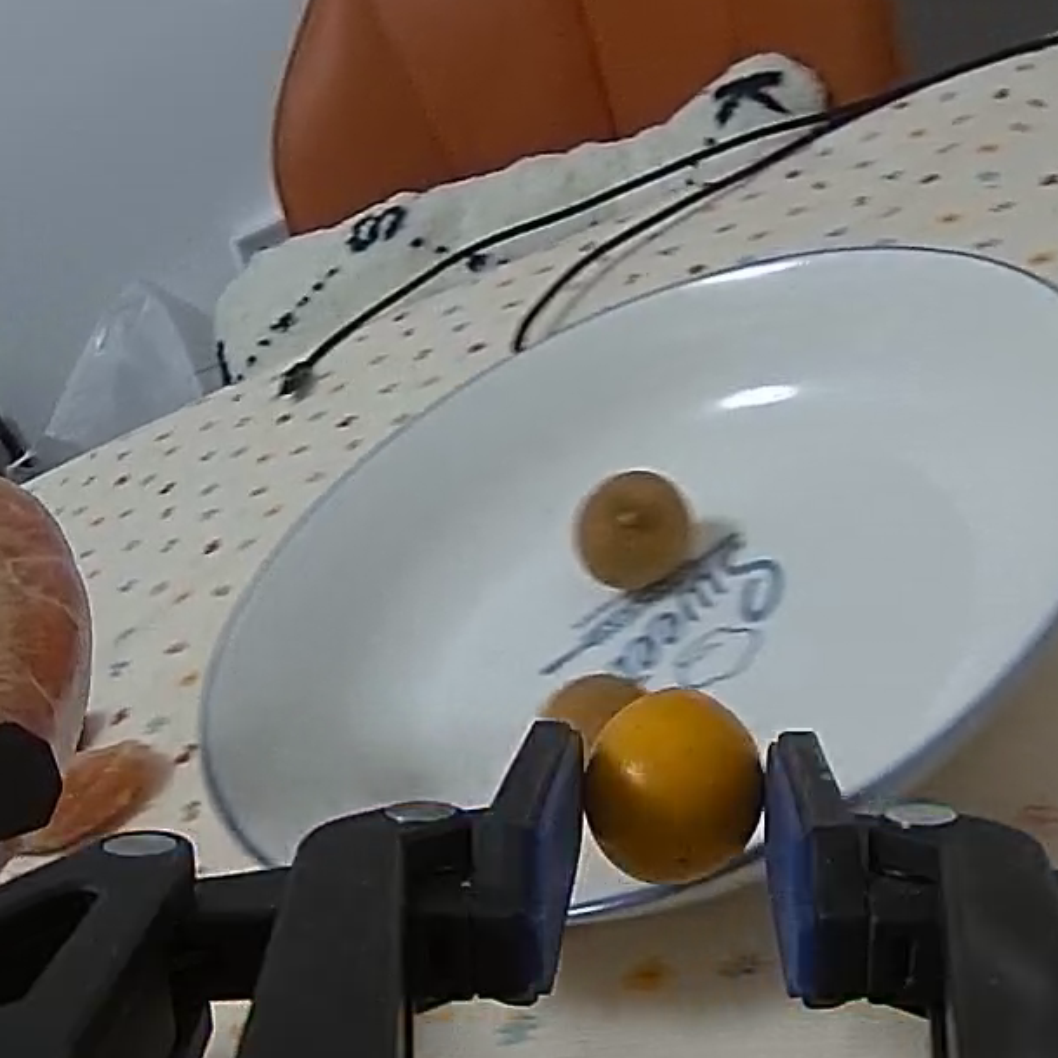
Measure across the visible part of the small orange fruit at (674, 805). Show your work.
Actual size ≈ 2.1 cm
Edges: (674, 688), (674, 885)
Size in pixels = 885 - 688 = 197 px
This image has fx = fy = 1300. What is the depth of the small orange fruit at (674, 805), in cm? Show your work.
Distance from the camera = focal length × actual size / size in pixels = 1300 × 2.1 / 197 = 13.9 cm
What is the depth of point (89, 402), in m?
1.58
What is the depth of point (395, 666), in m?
0.30
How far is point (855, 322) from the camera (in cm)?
31.5
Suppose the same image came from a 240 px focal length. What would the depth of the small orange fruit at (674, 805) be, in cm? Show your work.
Distance from the camera = focal length × actual size / size in pixels = 240 × 2.1 / 197 = 2.6 cm
